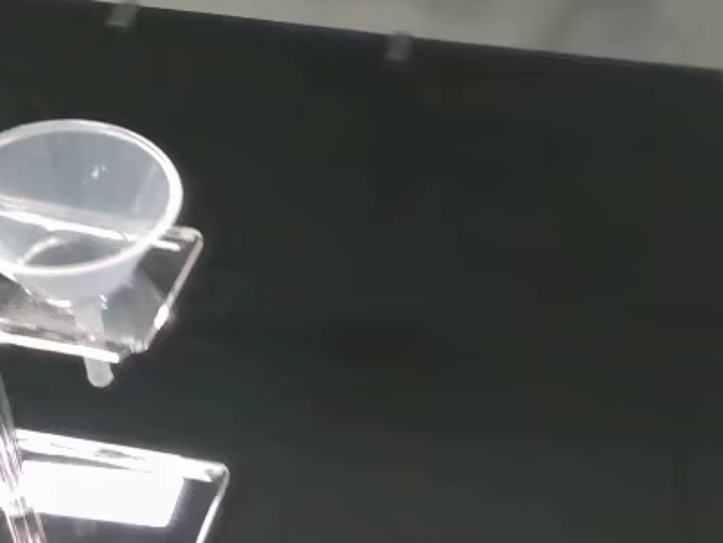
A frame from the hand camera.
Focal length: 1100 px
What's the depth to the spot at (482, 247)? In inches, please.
about 30.2 inches
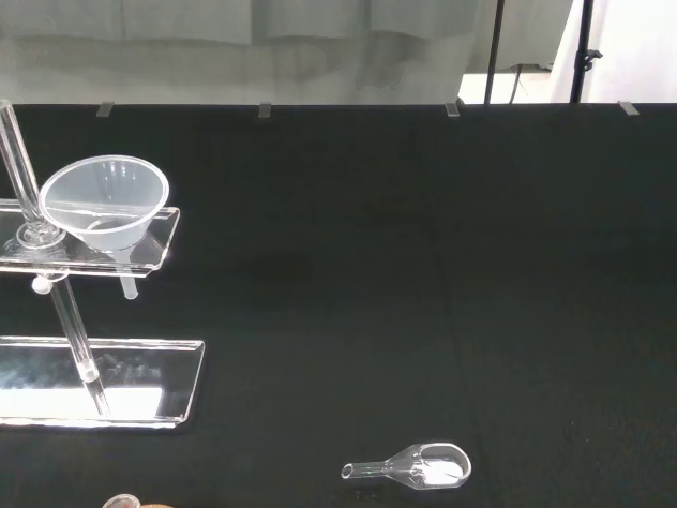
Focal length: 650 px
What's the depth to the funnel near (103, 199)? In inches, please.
about 20.2 inches
